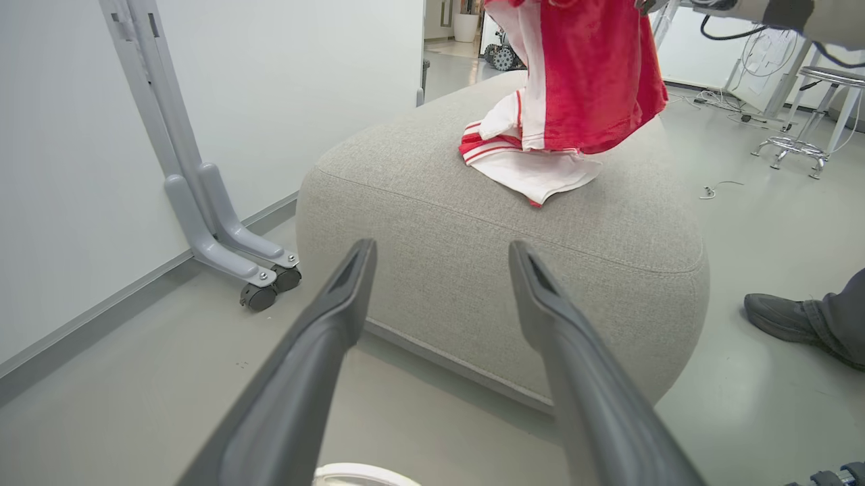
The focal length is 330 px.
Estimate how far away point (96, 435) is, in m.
0.437
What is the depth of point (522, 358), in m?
0.401
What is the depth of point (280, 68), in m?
0.738
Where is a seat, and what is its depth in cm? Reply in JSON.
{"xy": [473, 230], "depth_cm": 37.6}
